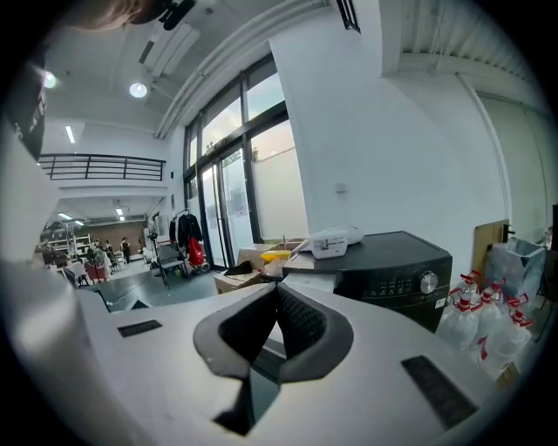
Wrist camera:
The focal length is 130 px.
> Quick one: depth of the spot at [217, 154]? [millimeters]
The camera is 2453 mm from the spot at [217, 154].
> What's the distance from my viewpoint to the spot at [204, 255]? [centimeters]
The depth is 284.6 cm.
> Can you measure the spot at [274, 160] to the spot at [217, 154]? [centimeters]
Somewhere around 144.1 cm.
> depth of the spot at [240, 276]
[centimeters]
127.1 cm or so.
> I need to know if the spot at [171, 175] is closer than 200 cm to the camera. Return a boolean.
false
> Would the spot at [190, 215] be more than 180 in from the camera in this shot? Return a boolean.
false
